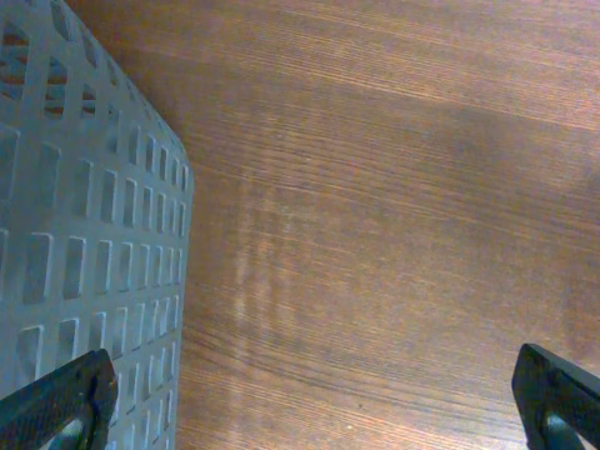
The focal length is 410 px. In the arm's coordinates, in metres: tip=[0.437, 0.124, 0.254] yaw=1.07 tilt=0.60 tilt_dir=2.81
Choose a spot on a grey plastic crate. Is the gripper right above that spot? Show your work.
Grey plastic crate: at (41, 250)
Going straight down, the gripper lands at: (349, 304)
Offset right in the image ≈ -0.113 m
Offset up in the image ≈ 0.031 m
Image right, in the arm's axes = (cos(yaw), sin(yaw)) = (cos(1.07), sin(1.07)) = (0.480, 0.877)
Image up, in the arm's axes = (-sin(yaw), cos(yaw)) = (-0.877, 0.480)
Move = offset right × image right + offset up × image up = -0.113 × (0.480, 0.877) + 0.031 × (-0.877, 0.480) = (-0.081, -0.084) m
New position = tip + move = (0.437, 0.124) + (-0.081, -0.084) = (0.356, 0.040) m
Length of the move = √((-0.081)² + (-0.084)²) = 0.117 m
Lined up (within 0.02 m)? 0.117 ≥ 0.02, so no
